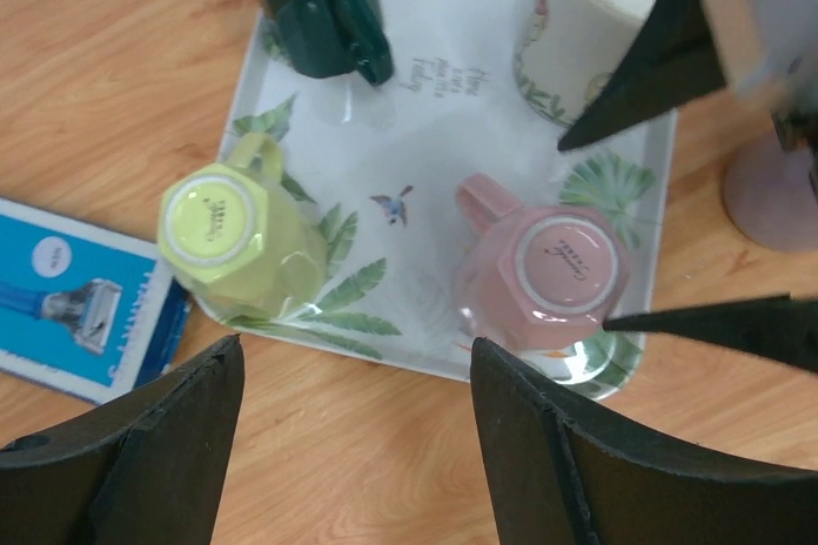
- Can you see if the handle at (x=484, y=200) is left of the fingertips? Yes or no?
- No.
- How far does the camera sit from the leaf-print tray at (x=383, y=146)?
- 371 mm.
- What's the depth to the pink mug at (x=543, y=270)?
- 239 mm.
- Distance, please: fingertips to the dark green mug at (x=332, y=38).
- 264 mm.
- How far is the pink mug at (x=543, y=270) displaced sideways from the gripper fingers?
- 87 mm to the right.
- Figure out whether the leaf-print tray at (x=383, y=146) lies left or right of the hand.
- Right.
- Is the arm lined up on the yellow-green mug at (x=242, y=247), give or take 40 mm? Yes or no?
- No.
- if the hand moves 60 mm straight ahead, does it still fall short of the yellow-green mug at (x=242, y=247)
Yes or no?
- Yes.
